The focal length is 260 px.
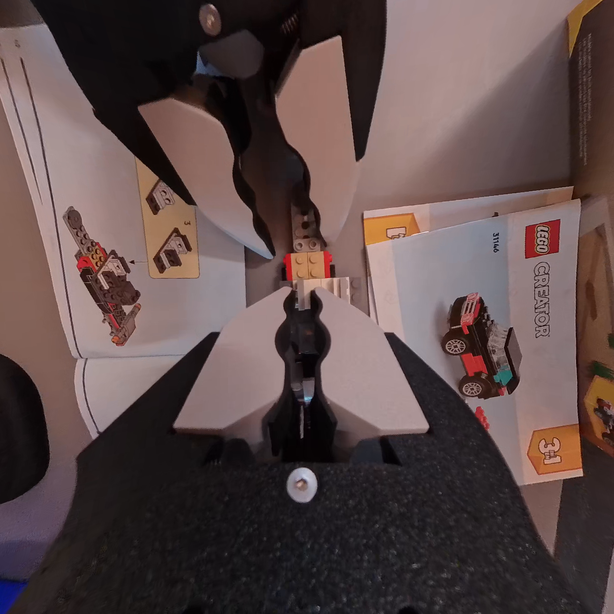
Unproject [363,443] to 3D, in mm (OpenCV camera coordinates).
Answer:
(13, 32, 61)

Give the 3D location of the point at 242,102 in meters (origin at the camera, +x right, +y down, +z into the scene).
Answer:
(-0.037, -0.117, 0.147)

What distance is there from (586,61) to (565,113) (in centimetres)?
2.2

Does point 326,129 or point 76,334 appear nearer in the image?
point 326,129

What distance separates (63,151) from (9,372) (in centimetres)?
15.6

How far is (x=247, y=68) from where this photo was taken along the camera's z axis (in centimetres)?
11.1

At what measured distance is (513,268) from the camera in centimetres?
16.3

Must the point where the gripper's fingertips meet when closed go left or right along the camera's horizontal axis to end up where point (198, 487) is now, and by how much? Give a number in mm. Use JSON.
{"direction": "left", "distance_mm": 19}

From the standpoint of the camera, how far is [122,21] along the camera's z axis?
0.070m

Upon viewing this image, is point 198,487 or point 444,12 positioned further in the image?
point 444,12

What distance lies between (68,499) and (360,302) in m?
0.280

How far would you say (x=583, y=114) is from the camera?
5.52 inches

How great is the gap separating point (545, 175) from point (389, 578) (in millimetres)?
211

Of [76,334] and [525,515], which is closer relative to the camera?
[525,515]

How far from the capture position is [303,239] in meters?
0.156

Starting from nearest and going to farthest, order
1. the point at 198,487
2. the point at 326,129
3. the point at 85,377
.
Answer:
the point at 198,487
the point at 326,129
the point at 85,377

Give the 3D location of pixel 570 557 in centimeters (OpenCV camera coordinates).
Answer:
(21.6, 20.4, 21.0)

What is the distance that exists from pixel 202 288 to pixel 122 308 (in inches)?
2.28

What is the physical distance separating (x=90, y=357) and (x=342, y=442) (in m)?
0.197

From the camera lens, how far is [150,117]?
0.301ft

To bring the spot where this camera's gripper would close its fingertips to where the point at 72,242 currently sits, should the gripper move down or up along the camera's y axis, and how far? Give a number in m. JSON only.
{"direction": "up", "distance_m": 0.034}

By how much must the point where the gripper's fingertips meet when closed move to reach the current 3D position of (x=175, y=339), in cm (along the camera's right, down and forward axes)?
(-9.0, 3.1, 3.5)

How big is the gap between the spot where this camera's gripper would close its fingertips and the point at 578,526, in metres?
0.290

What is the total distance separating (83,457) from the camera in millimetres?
179

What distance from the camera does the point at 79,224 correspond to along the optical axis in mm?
166

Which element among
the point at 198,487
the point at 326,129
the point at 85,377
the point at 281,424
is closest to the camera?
the point at 198,487

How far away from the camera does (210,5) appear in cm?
7.0
